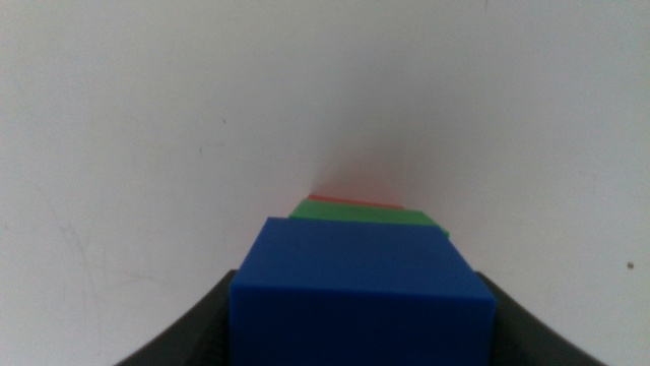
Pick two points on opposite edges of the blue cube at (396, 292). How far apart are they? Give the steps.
Real size ≈ 5.5 cm
Edges: (231, 292), (489, 292)
Size in pixels = 489 - 231 = 258 px
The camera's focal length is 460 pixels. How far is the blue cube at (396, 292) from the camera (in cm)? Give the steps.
Distance = focal length · real size / size in pixels = 460 · 5.5 / 258 = 9.8 cm
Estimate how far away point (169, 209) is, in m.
0.238
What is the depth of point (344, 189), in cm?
23.4
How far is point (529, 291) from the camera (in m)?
0.238
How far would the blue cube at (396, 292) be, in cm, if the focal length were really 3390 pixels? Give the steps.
Distance = focal length · real size / size in pixels = 3390 · 5.5 / 258 = 72.3 cm
